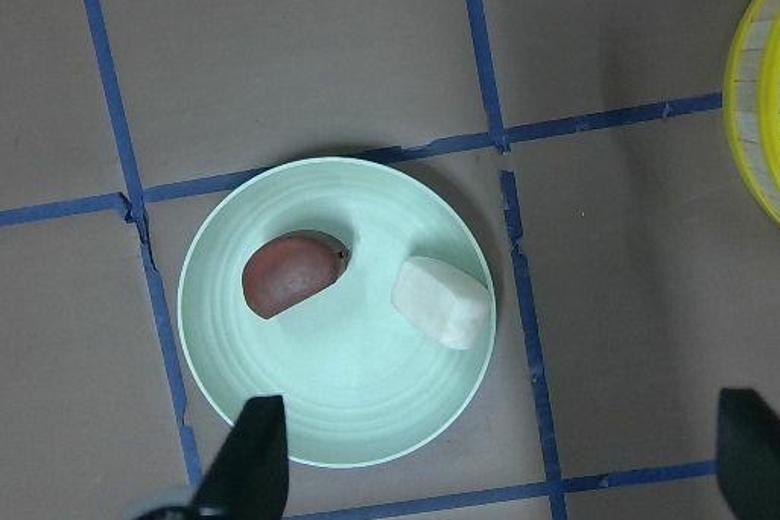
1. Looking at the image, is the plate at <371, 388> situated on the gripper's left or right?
Left.
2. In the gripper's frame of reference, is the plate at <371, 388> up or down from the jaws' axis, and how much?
Down 13.2 cm.
